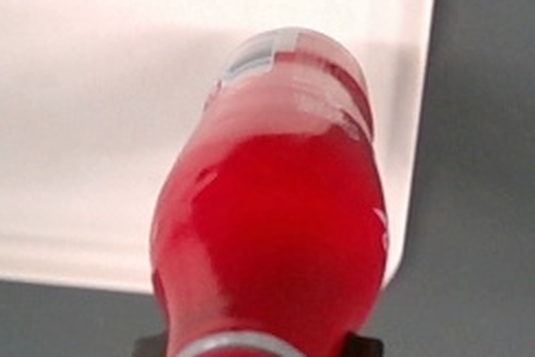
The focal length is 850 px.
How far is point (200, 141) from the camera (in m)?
0.199
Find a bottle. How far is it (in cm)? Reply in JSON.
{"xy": [268, 215], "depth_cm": 16.5}
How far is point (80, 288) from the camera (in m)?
0.404
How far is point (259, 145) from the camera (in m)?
0.186
